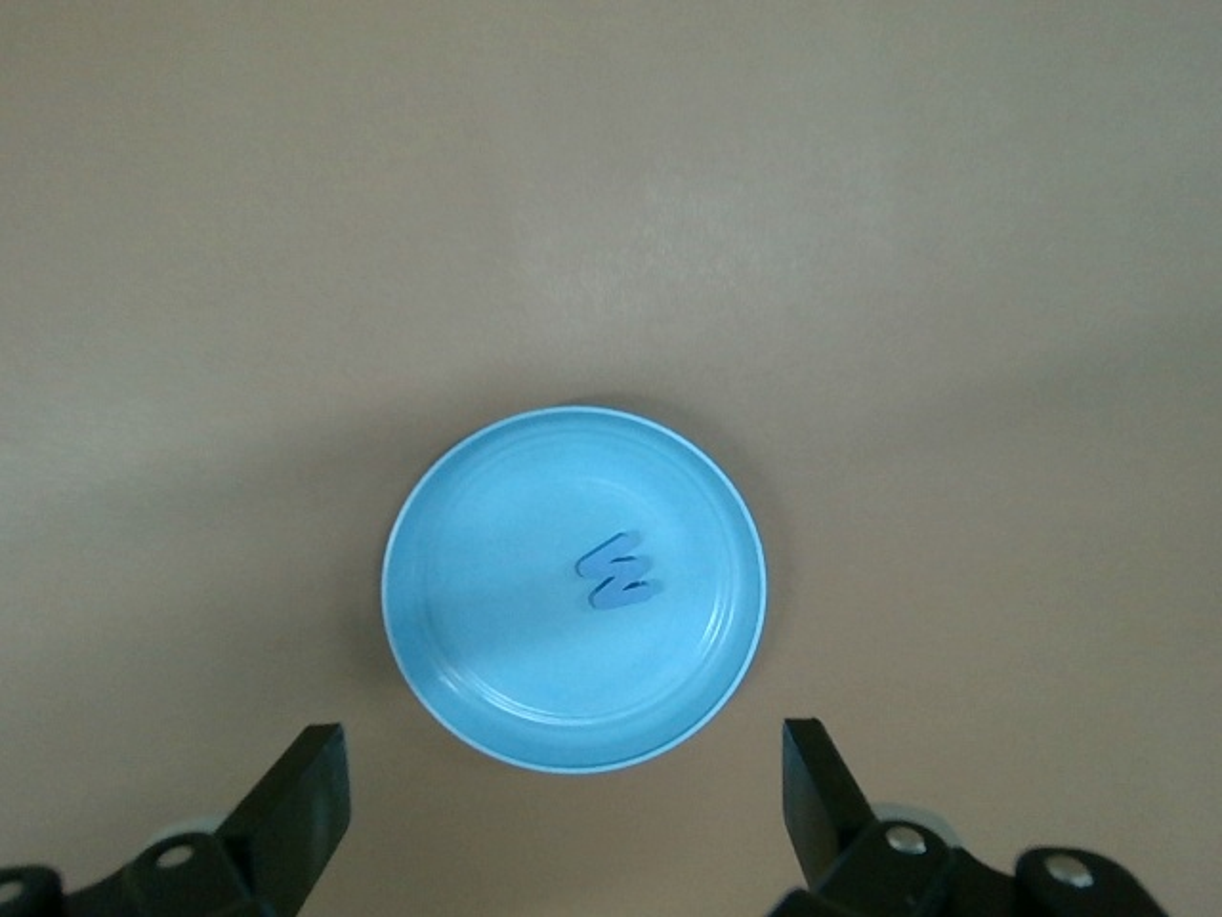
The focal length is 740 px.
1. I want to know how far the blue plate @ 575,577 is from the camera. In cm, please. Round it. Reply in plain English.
The camera sees the blue plate @ 575,577 at a depth of 40 cm.
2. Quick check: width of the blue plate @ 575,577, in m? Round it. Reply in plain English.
The span of the blue plate @ 575,577 from edge to edge is 0.20 m.
